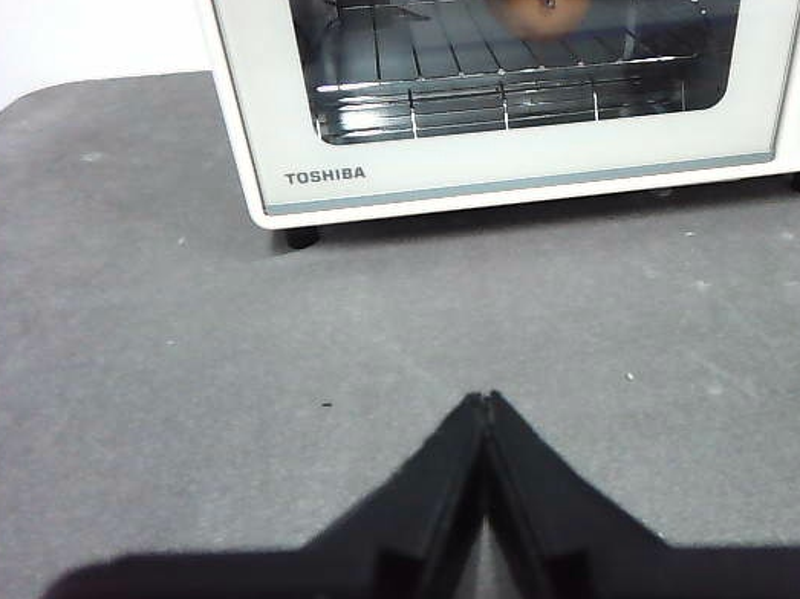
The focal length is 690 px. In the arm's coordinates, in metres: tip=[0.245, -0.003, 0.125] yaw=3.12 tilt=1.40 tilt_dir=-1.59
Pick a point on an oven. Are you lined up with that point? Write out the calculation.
Oven: pixel (738, 71)
Going straight down, the gripper lands: below the picture
Error right in the picture ≈ 0.135 m
Error up in the picture ≈ 0.281 m
Picture right, in the arm's axes = (cos(yaw), sin(yaw)) = (cos(3.12), sin(3.12)) = (-1.000, 0.022)
Picture up, in the arm's axes = (-sin(yaw), cos(yaw)) = (-0.022, -1.000)
Move = error right × picture right + error up × picture up = 0.135 × (-1.000, 0.022) + 0.281 × (-0.022, -1.000) = (-0.141, -0.278) m
Target = tip + move = (0.245, -0.003) + (-0.141, -0.278) = (0.104, -0.281) m
Distance to move = √((-0.141)² + (-0.278)²) = 0.312 m
Lined up (within 0.02 m)? 0.312 ≥ 0.02, so no
